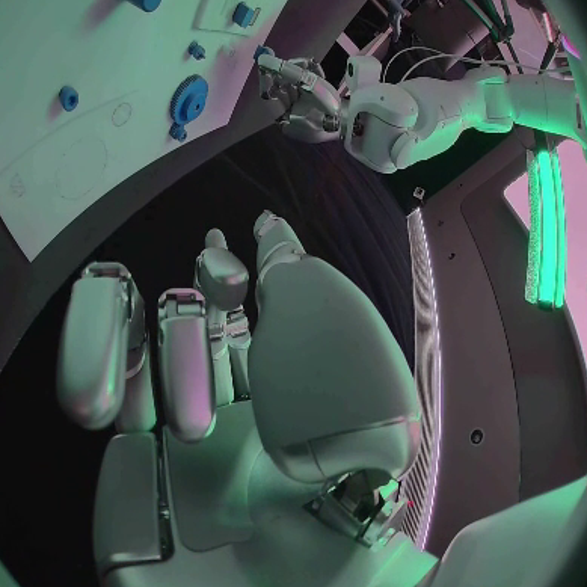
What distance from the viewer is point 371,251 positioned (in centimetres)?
151.4

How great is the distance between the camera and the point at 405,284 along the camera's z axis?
1.95 m

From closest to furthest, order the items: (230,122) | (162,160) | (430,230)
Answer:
(162,160), (230,122), (430,230)

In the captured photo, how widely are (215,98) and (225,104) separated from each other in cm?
4.6

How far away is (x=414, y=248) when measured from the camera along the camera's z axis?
2421 mm

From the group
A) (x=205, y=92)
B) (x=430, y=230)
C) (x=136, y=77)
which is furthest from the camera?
(x=430, y=230)

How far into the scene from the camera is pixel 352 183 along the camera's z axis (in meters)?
1.61

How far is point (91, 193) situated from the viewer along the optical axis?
145mm

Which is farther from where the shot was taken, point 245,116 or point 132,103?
point 245,116

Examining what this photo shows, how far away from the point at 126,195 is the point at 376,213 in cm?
199.9

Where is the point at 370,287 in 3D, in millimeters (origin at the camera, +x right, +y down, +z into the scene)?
(524, -29, 1336)

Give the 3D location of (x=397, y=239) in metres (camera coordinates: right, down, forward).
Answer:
(1.207, -0.481, 2.152)

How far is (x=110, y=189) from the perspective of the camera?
0.573 ft

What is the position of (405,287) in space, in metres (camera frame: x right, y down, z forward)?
(1.150, -0.038, 1.932)

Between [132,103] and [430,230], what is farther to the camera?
[430,230]

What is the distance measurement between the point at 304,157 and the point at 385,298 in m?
1.00

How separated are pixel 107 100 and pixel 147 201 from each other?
21.0 centimetres

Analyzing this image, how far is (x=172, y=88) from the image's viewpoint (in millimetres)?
162

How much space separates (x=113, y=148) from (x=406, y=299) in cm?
220.1

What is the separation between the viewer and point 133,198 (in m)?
0.25

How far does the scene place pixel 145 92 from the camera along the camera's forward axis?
5.22 inches

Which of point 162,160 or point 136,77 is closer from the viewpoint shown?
point 136,77

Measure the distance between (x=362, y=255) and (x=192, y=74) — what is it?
134.6 cm
